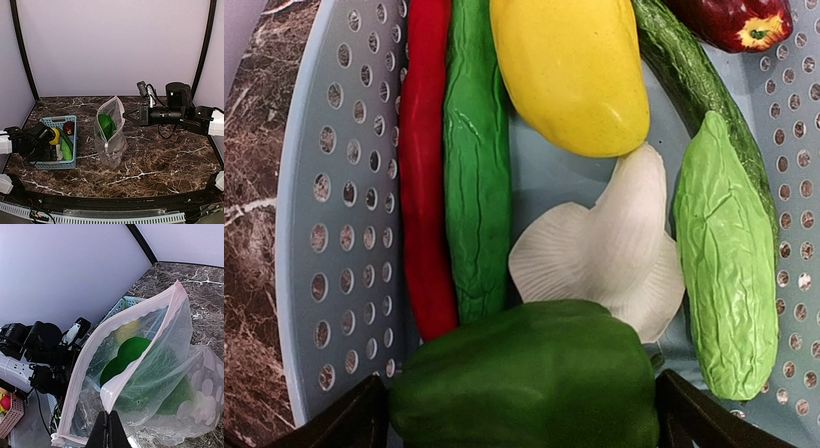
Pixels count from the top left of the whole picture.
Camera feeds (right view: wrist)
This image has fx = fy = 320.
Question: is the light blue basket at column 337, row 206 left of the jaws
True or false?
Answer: True

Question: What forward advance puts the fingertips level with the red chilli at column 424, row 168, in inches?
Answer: Approximately 2.5 inches.

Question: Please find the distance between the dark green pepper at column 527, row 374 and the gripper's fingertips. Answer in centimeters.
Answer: Distance is 2.4 centimeters.

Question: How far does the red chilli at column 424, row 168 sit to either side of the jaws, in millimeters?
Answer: Around 40 millimeters left.

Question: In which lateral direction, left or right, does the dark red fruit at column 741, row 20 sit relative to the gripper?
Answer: It's right for the dark red fruit at column 741, row 20.

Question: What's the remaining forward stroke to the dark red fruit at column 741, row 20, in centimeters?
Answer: Something like 6.0 centimeters.

